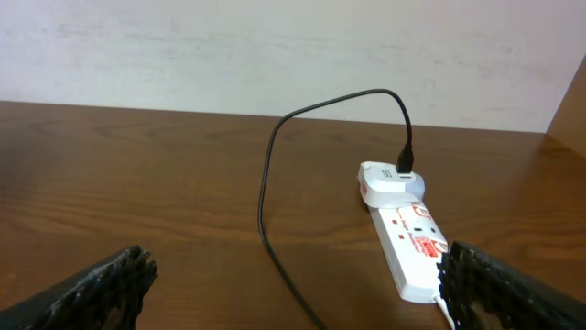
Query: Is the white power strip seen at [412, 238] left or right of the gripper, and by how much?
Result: Around 12.4cm right.
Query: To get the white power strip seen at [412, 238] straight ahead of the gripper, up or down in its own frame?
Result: Go down.
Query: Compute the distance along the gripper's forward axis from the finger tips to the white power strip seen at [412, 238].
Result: About 17.3cm along the axis.
